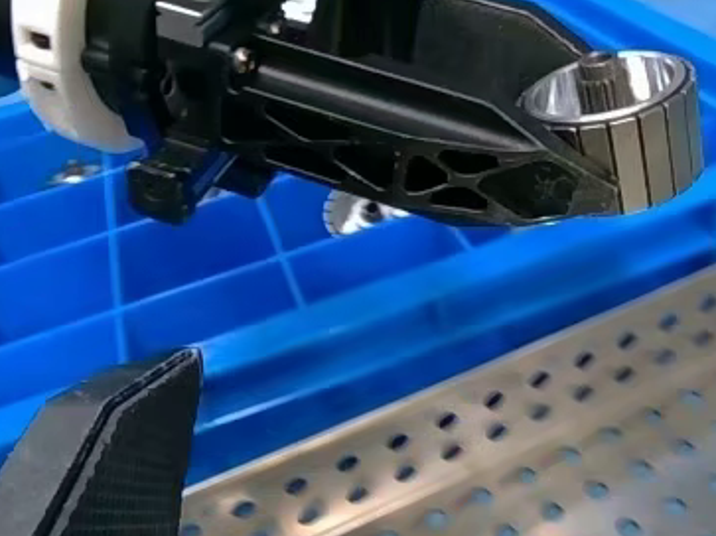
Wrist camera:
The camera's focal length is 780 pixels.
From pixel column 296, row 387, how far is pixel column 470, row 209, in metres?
Best guess: 0.091 metres.

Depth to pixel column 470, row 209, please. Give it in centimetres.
I'd say 14.4 centimetres.

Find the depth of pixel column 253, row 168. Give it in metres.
Depth: 0.161 metres.

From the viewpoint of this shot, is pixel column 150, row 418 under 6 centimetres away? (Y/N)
N.

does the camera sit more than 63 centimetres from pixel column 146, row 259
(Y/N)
N.

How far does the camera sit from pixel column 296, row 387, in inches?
I'd say 8.4 inches.

